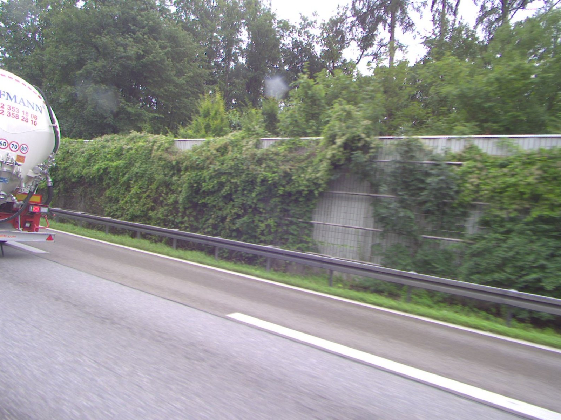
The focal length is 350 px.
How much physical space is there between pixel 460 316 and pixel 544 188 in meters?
3.73

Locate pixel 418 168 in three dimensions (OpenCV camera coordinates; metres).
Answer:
(3.92, -1.15, 10.08)

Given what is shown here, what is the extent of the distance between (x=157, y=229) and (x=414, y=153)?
29.0ft

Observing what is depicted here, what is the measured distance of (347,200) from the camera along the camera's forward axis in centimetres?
1129

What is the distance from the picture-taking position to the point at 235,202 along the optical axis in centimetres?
1333

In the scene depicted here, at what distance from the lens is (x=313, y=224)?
11.7m

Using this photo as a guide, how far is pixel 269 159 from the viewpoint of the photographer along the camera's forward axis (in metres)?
11.9

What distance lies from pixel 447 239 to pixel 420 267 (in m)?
1.00

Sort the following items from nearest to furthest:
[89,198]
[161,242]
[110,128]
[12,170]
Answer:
[12,170], [161,242], [89,198], [110,128]

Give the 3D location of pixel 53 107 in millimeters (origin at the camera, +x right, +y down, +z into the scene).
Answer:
(-4469, -1946, 6718)

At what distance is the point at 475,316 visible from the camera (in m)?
8.16

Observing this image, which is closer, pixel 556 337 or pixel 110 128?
pixel 556 337

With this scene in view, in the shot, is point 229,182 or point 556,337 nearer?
point 556,337

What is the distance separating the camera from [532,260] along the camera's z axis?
8.17 metres

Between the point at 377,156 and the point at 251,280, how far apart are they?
4977 millimetres

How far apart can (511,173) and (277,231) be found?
6966 millimetres

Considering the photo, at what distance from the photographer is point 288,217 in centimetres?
1204

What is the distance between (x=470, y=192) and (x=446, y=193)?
59 centimetres

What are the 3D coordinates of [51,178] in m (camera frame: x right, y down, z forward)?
(-4.63, -0.61, 6.84)

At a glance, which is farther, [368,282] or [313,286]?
[368,282]

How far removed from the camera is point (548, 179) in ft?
27.5

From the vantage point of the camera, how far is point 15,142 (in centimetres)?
610

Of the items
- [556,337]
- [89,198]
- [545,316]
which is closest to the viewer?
[556,337]
